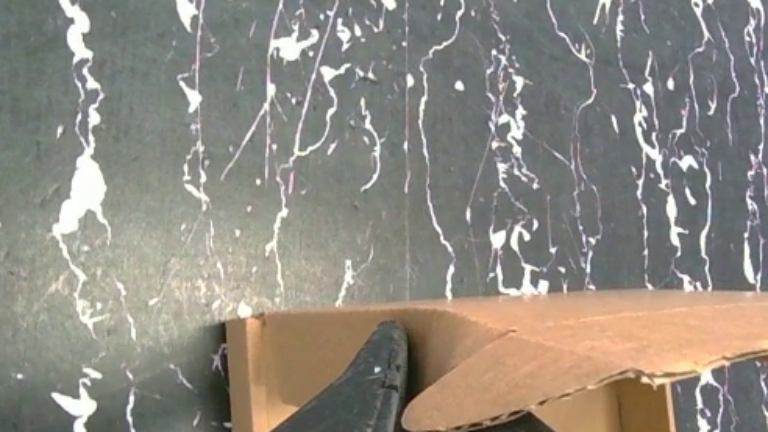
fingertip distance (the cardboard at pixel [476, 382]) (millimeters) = 42
